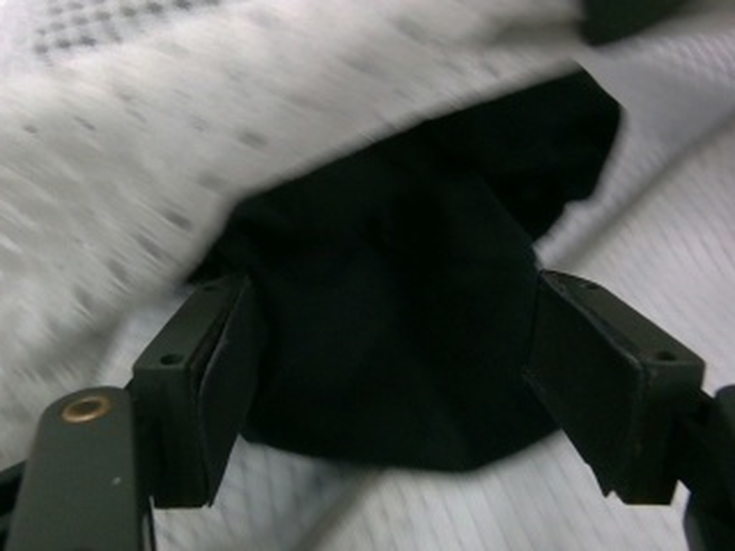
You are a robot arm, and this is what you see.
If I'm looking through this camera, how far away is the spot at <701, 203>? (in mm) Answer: 196
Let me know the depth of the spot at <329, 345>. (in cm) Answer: 16.0
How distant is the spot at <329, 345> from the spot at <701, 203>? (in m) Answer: 0.153
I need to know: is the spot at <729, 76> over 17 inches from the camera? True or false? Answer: false
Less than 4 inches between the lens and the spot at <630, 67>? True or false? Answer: false
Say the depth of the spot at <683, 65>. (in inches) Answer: 8.5
